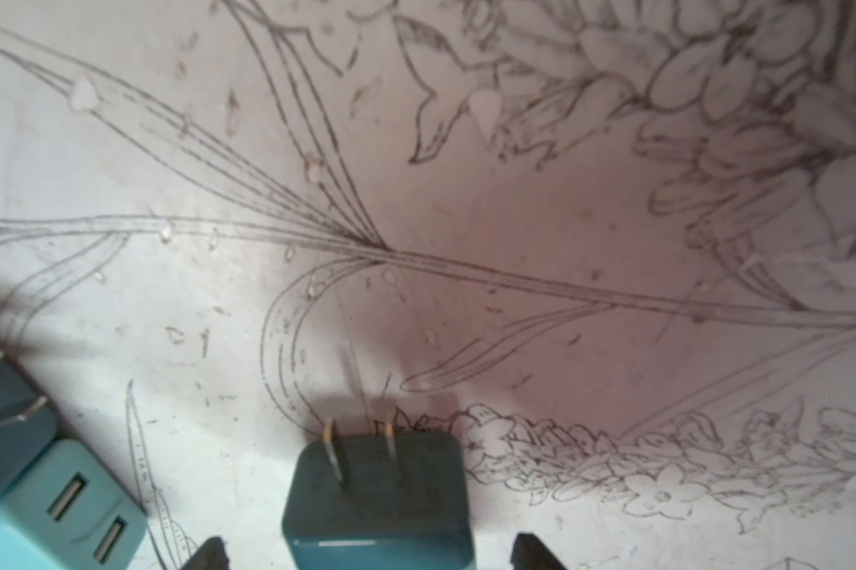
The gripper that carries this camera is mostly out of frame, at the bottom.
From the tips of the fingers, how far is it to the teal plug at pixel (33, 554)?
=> 8.4cm away.
